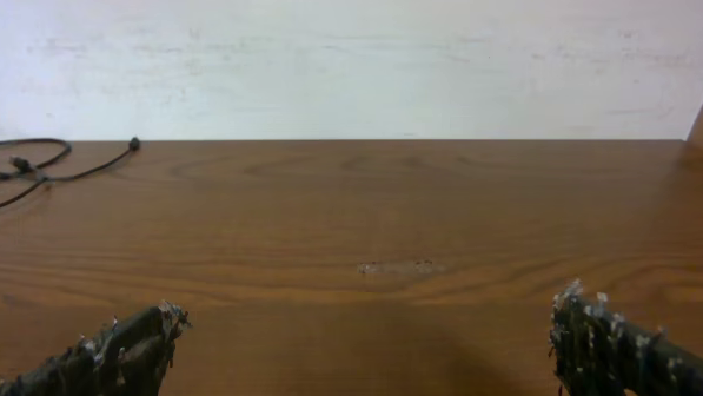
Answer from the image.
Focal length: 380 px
From the lens, pixel <12, 205> is about 17.8 in away.
From the lens, pixel <114, 213> is about 17.2 in away.
From the lens, pixel <629, 312> is about 12.4 in away.
From the lens, pixel <158, 133> is about 24.1 in away.
From the lens, pixel <212, 383> is about 10.3 in away.
From the lens, pixel <180, 30> is about 21.0 in away.
The estimated depth of pixel <583, 177> from the camera is 20.2 in.
